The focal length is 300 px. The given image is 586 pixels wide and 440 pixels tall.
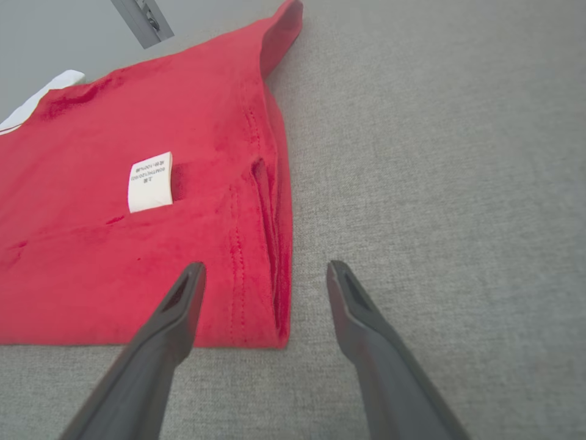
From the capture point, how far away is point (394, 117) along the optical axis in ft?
0.500

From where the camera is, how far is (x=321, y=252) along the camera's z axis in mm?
123

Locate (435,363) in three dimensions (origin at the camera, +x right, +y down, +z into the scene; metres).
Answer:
(0.044, 0.044, 0.094)

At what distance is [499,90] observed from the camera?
0.145 metres

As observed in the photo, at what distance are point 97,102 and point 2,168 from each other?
0.106 meters

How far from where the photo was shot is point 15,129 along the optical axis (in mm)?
288

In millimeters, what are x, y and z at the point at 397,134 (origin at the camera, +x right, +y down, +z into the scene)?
(47, -38, 146)

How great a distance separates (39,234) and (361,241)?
0.617 feet

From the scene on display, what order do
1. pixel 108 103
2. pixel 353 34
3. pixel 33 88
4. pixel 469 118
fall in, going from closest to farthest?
pixel 469 118 < pixel 353 34 < pixel 108 103 < pixel 33 88

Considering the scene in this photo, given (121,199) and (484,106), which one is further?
(121,199)

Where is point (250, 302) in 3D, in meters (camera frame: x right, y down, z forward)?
(-0.016, 0.031, 0.109)

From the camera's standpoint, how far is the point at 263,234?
119mm

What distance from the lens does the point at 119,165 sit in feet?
0.613

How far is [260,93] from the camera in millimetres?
152

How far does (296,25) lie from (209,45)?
70 mm

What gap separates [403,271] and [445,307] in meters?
0.017

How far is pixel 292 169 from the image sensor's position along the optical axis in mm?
150

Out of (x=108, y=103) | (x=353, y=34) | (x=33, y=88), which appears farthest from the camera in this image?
(x=33, y=88)

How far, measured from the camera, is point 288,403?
9.5cm

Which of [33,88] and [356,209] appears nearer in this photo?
[356,209]

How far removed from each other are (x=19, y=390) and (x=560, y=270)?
0.230 m

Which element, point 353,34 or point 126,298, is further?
point 353,34

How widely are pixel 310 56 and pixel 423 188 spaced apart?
12.4 cm
